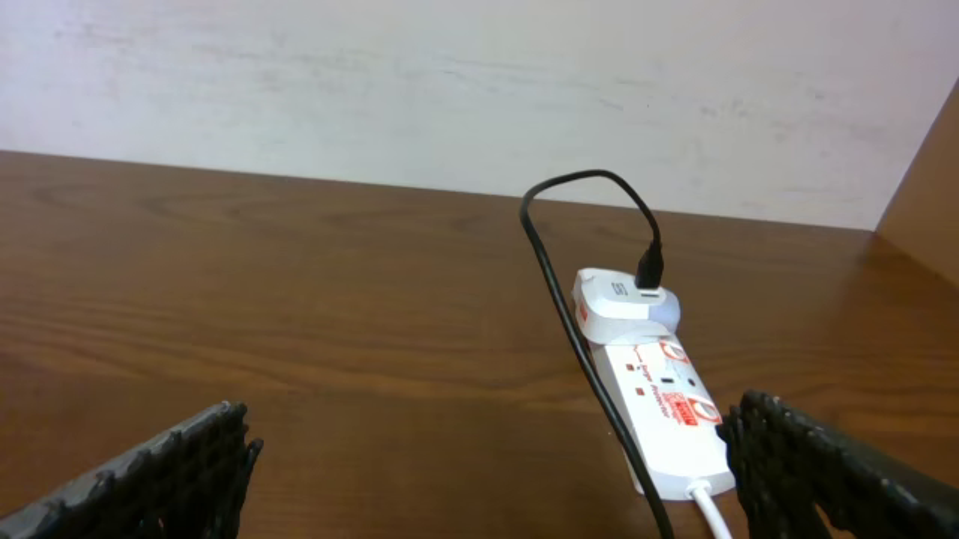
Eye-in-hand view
Relative to the end effector, the socket at [669, 397] falls on the right.
In this image, the white adapter at [622, 304] sits on the gripper's right.
To be level with the white adapter at [622, 304], the gripper must still advance twenty-three centimetres.
Counting only the direction the gripper points, the socket at [669, 397] is ahead of the jaw tips by eighteen centimetres.
